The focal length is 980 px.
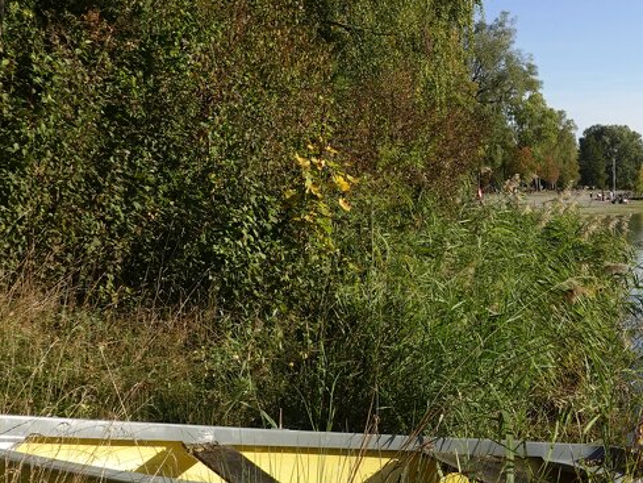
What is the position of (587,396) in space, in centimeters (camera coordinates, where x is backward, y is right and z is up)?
(-486, 135, -80)

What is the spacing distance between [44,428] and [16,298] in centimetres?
252

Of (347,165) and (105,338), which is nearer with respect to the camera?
(105,338)

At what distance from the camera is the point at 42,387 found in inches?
228

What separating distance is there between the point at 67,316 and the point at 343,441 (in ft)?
8.32

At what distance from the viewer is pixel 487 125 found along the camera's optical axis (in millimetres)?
20559

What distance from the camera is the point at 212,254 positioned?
7.44 m

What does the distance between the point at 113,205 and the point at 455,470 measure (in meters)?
4.33

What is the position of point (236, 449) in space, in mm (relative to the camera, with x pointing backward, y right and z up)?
(-4778, -389, -985)

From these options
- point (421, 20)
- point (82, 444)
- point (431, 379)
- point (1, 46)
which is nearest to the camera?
point (82, 444)

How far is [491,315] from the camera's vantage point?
6.43 metres

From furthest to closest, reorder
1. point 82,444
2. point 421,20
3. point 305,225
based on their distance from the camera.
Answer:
point 421,20 → point 305,225 → point 82,444

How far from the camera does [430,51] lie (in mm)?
19690

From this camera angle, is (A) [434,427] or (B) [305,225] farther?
(B) [305,225]

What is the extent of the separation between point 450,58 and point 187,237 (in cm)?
1527

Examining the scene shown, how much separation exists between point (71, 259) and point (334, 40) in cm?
1275

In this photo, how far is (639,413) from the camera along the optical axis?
3893 millimetres

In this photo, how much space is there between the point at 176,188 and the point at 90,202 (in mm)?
633

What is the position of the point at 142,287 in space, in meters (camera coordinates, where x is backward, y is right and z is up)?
(-7.47, -1.27, -0.34)

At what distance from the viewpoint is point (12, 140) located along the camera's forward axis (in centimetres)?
768

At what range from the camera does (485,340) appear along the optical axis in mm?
5966

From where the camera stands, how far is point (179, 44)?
909 centimetres

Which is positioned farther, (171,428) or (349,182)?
(349,182)
